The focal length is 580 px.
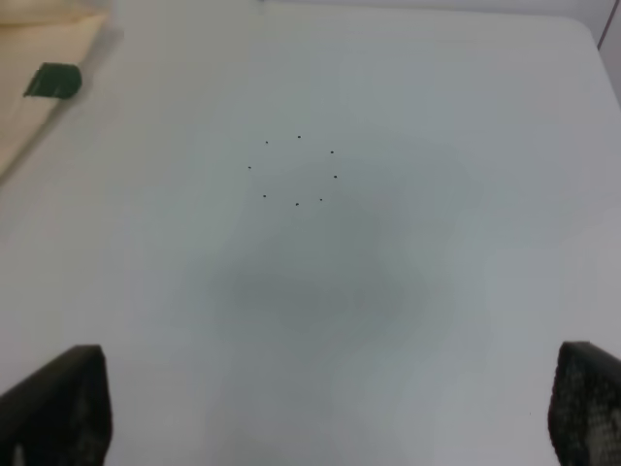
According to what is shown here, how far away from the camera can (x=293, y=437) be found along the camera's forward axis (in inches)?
14.64

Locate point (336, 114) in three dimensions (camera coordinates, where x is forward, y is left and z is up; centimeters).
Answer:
(56.9, -2.7, 11.9)

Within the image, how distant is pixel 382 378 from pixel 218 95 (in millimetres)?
340

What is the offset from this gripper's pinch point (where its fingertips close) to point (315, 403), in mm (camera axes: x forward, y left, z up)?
(265, 0, -79)

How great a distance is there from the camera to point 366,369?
1.308ft

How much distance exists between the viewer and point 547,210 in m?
0.482

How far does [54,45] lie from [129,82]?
0.296ft

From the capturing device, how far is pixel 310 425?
0.376 metres

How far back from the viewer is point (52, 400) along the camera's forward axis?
0.310 feet

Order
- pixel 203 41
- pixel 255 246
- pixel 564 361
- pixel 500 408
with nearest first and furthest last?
pixel 564 361 → pixel 500 408 → pixel 255 246 → pixel 203 41

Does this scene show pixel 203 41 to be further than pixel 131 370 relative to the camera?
Yes

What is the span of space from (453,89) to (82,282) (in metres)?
0.388

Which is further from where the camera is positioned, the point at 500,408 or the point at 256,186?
the point at 256,186

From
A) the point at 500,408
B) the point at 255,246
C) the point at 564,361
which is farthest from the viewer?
the point at 255,246

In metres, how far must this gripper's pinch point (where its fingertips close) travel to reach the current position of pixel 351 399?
0.278

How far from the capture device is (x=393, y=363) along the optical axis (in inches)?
15.79

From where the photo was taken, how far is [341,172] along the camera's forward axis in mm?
518

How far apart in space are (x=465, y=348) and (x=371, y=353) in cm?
6.5

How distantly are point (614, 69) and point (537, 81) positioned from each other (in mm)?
160

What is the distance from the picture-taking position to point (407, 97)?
1.901ft

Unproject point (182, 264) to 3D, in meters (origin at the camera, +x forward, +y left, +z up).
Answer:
(0.460, 0.099, -0.022)

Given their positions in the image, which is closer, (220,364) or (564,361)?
(564,361)

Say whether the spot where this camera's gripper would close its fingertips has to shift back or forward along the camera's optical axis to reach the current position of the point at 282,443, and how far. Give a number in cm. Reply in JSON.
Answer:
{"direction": "forward", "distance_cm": 25.0}

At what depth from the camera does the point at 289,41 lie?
0.649 m

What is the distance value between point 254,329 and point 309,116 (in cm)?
23.8

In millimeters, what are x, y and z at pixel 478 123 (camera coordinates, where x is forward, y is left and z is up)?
(551, -160, 106)

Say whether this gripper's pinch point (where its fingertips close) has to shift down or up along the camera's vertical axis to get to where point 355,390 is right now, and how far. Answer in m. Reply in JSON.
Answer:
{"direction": "down", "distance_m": 0.072}
